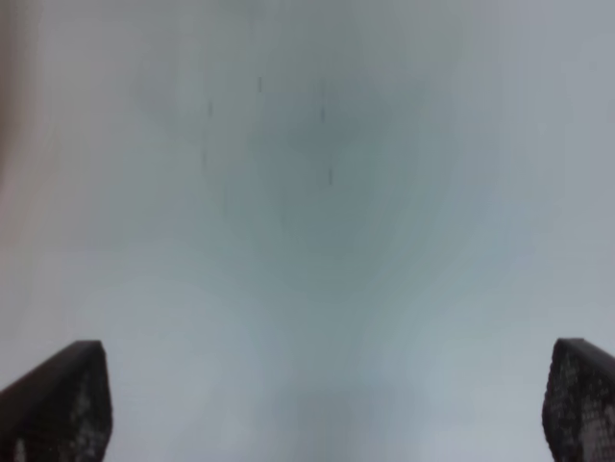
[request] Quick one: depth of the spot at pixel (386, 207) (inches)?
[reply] 14.1in.
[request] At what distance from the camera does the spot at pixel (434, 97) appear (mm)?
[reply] 350mm.
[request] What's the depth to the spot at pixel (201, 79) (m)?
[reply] 0.347m.
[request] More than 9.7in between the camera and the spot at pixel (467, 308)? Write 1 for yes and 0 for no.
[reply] 1
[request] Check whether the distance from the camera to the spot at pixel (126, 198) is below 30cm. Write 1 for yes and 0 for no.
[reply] 0
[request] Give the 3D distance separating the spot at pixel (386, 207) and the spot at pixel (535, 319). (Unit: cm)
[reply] 11.7cm.
